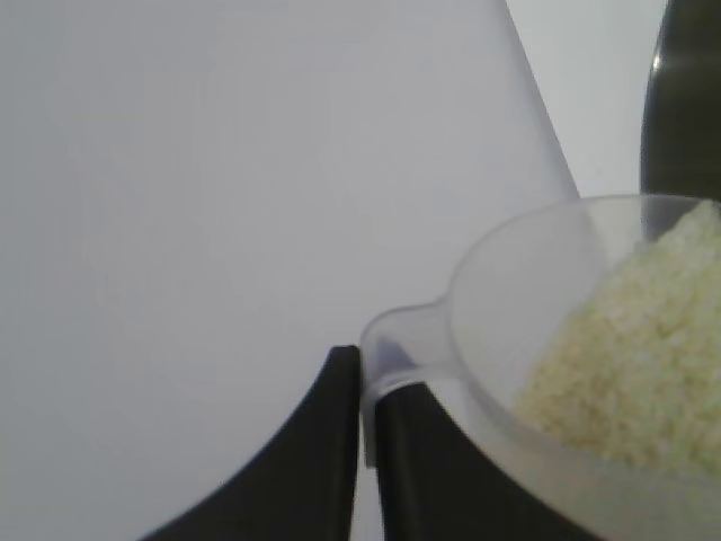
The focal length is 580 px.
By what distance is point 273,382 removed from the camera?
45.4 cm

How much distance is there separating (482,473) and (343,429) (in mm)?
22

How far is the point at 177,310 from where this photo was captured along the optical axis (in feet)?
1.467

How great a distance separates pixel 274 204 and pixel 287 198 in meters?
0.012

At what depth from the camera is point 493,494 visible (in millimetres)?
69

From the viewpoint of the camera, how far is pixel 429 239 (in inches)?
19.65

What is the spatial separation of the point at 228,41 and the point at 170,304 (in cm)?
22.1

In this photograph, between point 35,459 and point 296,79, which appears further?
point 296,79

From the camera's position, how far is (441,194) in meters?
0.509

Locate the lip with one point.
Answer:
(408, 344)

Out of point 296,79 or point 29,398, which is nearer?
point 29,398

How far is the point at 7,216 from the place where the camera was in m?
0.428

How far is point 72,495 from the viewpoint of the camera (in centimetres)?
41.9

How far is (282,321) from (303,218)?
86 millimetres

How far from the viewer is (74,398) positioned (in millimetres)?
428

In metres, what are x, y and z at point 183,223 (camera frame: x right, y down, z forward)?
(-0.144, -0.025, 0.454)

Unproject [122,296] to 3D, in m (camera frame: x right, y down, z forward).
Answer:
(-0.185, 0.031, 0.441)
